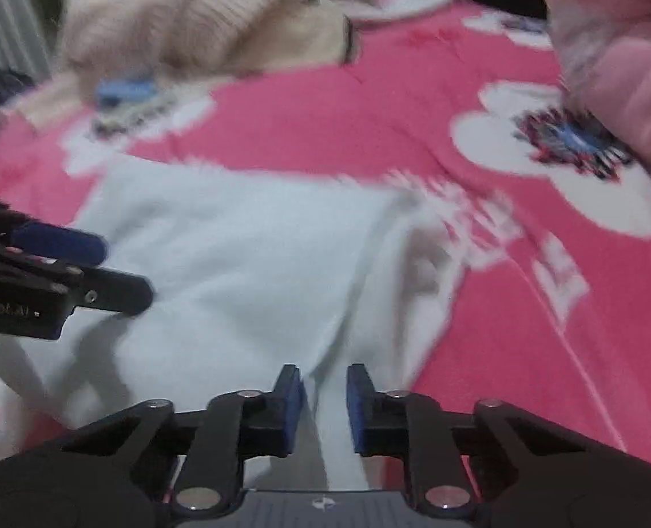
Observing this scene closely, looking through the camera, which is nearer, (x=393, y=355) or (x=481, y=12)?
(x=393, y=355)

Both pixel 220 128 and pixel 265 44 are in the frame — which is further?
pixel 265 44

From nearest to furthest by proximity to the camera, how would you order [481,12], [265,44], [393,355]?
[393,355] → [265,44] → [481,12]

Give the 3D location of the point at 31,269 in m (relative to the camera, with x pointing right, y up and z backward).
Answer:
(-0.107, -0.001, -0.129)

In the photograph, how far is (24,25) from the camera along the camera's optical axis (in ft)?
3.831

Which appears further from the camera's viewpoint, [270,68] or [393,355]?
[270,68]

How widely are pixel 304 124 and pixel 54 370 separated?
28.6 cm

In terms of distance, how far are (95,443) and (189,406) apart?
8.5 cm

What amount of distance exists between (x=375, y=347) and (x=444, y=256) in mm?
79

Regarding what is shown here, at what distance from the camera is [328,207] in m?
0.201

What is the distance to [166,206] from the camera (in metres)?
0.224

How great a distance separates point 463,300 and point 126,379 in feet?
0.536

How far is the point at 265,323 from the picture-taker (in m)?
0.174

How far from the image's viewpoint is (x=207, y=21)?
0.448 meters

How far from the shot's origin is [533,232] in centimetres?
22.3

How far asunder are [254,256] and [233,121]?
25.5cm

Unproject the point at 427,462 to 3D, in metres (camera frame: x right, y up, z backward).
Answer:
(0.018, -0.034, -0.067)

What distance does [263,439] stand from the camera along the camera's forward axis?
9.0 cm

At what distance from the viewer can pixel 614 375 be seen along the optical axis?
0.163 metres

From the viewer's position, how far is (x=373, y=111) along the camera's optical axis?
36.7 centimetres

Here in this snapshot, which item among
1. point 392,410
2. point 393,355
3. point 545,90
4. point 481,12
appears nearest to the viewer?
point 392,410

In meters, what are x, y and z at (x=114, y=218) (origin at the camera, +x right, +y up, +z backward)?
(-0.127, 0.028, -0.235)

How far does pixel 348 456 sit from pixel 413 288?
0.092 meters
